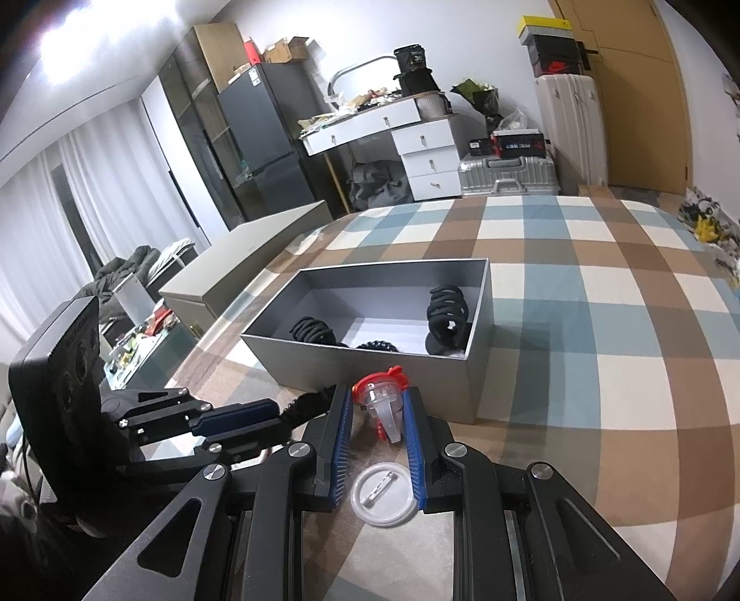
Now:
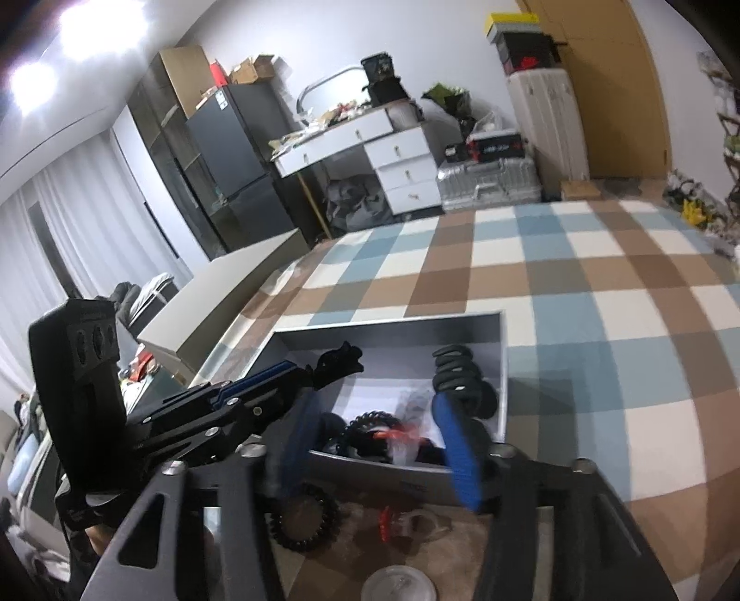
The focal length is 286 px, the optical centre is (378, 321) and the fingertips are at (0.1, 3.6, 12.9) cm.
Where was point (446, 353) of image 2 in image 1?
[441, 290]
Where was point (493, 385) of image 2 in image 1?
[473, 312]
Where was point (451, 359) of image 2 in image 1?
[444, 294]
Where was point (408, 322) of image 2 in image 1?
[412, 263]
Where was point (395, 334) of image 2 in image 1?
[402, 275]
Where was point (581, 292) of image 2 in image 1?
[569, 265]
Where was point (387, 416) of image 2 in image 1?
[387, 344]
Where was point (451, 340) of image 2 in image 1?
[446, 282]
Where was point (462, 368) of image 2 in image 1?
[453, 301]
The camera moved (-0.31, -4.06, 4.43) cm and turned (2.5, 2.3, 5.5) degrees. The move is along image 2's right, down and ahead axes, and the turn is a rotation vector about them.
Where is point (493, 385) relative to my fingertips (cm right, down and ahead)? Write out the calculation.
Match in image 1: (473, 312)
Lens distortion: too large to triangulate
Depth ≈ 17.5 cm
Right of the camera ≈ 7.6 cm
Down from the camera ≈ 4.3 cm
Offset = (right, down, depth) − fingertips = (7.6, 4.3, 17.5) − (0.1, 3.6, 12.9) = (7.5, 0.7, 4.6) cm
Would the fingertips close on that exact spot? no
